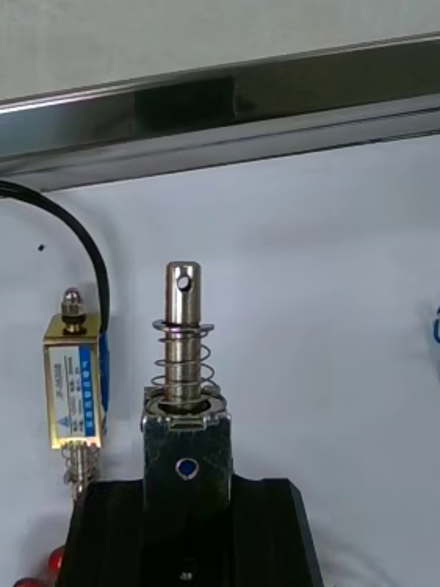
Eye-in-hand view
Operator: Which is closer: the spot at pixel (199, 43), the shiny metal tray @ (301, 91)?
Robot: The shiny metal tray @ (301, 91).
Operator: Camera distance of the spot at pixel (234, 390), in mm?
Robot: 172 millimeters.
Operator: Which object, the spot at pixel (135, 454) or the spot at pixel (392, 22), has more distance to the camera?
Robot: The spot at pixel (135, 454).
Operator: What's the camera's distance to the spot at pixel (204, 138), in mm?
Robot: 128 millimeters.
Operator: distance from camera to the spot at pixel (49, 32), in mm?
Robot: 138 millimeters.
